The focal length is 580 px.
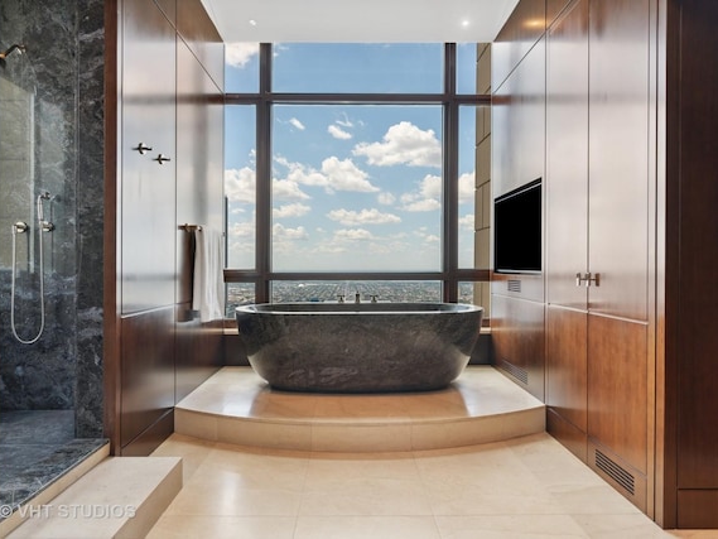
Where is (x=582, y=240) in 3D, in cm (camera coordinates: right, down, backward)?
(113, -15, -293)

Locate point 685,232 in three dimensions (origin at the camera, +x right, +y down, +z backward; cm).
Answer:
(122, -14, -217)

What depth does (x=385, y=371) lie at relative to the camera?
3.72 m

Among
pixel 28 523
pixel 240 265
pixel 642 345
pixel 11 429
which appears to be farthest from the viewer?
pixel 240 265

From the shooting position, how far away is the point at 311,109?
17.0 ft

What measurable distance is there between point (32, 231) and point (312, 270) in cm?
245

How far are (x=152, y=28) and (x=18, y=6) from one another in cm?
70

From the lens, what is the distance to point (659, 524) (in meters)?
2.21

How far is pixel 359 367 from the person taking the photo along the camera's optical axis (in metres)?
3.71

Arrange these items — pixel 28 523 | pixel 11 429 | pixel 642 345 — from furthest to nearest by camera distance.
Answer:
pixel 11 429 → pixel 642 345 → pixel 28 523

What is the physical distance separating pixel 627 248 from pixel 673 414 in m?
0.69

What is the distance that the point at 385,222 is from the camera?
205 inches

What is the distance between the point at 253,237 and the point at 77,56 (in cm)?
252

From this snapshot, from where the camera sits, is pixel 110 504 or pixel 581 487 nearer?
pixel 110 504

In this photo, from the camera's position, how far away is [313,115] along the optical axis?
5192 millimetres

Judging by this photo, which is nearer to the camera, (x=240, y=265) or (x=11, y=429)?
(x=11, y=429)

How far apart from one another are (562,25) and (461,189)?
6.63 ft

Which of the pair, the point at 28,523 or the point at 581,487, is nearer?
the point at 28,523

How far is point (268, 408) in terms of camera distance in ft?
11.3

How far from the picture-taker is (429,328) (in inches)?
145

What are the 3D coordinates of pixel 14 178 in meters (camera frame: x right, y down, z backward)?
(-1.83, -0.48, -3.08)

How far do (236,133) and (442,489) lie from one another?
11.9ft

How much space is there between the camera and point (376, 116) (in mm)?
5219
